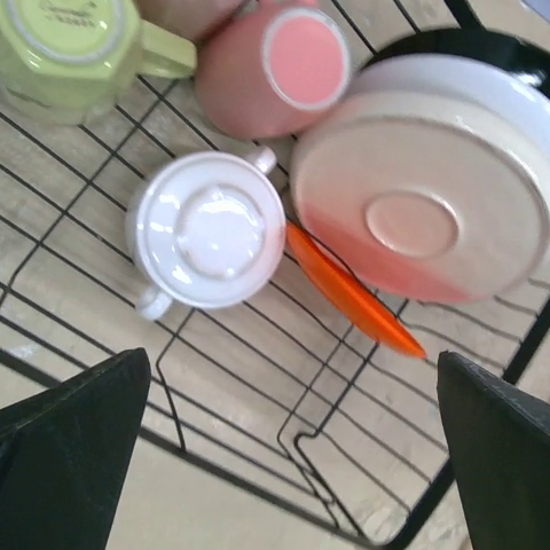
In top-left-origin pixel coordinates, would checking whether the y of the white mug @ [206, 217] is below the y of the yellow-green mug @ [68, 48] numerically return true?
no
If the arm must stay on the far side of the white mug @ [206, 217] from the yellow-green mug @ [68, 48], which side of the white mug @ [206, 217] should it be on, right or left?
right
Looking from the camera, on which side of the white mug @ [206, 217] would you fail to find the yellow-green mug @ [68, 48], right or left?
right
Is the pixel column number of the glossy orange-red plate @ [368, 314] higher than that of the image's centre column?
yes
